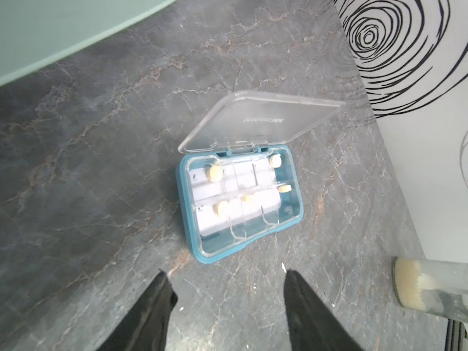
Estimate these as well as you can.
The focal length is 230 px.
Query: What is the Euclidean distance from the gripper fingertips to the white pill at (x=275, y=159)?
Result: 4.6 inches away.
